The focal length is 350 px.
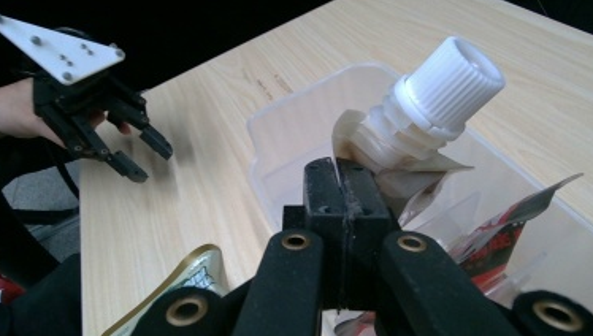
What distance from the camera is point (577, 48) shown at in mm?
371

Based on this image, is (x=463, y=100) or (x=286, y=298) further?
(x=463, y=100)

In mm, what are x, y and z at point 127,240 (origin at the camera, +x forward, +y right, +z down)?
(356, -174, 74)

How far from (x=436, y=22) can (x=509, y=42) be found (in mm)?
97

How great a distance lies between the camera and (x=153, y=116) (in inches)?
18.99

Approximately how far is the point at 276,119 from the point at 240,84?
206 mm

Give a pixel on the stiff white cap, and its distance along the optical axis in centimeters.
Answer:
(449, 78), 8.2 centimeters

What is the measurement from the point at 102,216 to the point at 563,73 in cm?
52.1

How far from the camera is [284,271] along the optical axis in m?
0.062

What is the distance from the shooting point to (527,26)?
411 mm

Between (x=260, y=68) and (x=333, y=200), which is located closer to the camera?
(x=333, y=200)

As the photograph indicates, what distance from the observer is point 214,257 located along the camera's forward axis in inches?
12.06

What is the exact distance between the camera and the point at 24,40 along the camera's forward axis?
0.279 metres

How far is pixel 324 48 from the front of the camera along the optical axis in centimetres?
48.1

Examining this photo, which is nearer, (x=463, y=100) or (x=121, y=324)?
(x=463, y=100)

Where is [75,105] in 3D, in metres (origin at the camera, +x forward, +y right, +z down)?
(0.336, -0.217, -0.062)

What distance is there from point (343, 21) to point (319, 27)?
0.037m

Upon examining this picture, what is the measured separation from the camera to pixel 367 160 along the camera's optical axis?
108 mm
